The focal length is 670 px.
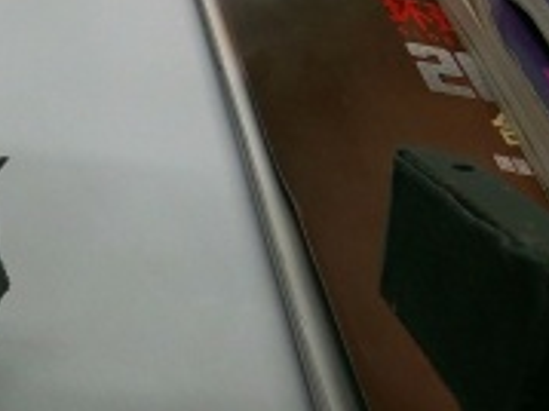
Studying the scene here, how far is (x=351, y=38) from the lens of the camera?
21.2cm

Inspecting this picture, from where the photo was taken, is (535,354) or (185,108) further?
(185,108)

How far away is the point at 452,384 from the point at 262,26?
0.131 meters

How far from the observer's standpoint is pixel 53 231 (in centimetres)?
13.0

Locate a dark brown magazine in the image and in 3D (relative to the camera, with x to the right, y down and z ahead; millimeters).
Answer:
[345, 127], at (18, -21, 184)

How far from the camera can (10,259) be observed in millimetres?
122

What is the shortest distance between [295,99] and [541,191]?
0.248 ft

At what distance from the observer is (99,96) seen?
6.18 inches

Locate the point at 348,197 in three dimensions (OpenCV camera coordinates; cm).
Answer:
(1.7, -0.2, 16.7)

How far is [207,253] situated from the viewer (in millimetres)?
145

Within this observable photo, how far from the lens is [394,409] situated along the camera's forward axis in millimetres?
137

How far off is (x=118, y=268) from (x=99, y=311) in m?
0.011

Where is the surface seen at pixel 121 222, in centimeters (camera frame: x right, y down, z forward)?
(-3.3, 0.4, 13.9)

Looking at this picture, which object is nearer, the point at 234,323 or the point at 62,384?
the point at 62,384

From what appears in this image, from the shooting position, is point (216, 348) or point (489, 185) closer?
point (489, 185)

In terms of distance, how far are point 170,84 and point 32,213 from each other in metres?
0.058

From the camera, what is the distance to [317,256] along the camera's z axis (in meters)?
0.151

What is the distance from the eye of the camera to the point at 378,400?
5.37 inches
